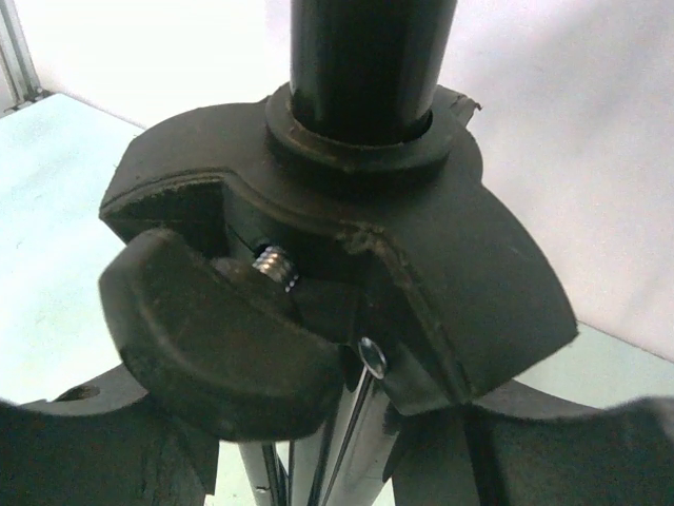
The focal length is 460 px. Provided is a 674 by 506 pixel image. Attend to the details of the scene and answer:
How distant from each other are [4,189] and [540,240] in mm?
580

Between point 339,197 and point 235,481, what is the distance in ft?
1.079

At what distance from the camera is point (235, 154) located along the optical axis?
0.062m

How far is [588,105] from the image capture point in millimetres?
373

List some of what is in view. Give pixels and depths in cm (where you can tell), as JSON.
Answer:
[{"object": "legs", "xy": [334, 454]}, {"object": "knob collar", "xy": [324, 265], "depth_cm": 5.9}]

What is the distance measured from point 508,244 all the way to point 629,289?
18.64 inches

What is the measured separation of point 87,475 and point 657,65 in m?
0.421

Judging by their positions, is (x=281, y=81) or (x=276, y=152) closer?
(x=276, y=152)

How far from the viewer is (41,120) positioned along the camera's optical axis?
585 mm

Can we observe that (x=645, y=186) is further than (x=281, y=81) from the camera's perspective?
No

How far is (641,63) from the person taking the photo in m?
0.343

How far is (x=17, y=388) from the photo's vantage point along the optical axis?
0.342 metres

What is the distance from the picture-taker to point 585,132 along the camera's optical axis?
0.385 m

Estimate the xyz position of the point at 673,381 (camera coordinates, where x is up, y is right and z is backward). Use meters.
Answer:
(-0.125, 0.327, -0.458)

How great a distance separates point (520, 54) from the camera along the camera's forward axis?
0.370 metres

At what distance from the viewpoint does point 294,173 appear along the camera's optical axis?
2.37 inches

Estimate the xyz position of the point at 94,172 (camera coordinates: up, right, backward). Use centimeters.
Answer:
(9.8, -29.4, -53.1)

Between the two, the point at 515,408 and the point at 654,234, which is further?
the point at 654,234
